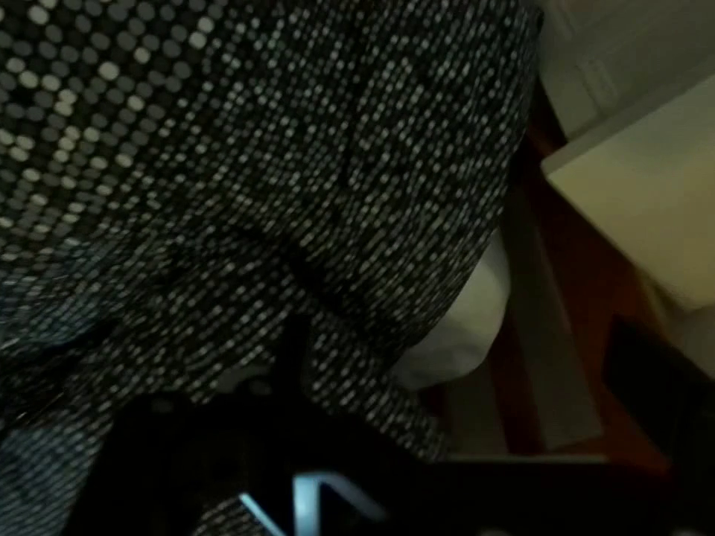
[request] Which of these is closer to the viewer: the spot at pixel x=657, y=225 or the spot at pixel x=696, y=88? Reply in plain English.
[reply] In this photo, of the spot at pixel x=657, y=225 and the spot at pixel x=696, y=88, the one closer to the camera is the spot at pixel x=696, y=88.
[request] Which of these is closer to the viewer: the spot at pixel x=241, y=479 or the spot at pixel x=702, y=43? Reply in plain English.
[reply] In this photo, of the spot at pixel x=241, y=479 and the spot at pixel x=702, y=43, the one closer to the camera is the spot at pixel x=241, y=479.
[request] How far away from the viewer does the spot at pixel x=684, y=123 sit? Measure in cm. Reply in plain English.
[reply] The range from the camera to the spot at pixel x=684, y=123 is 33.7 cm.
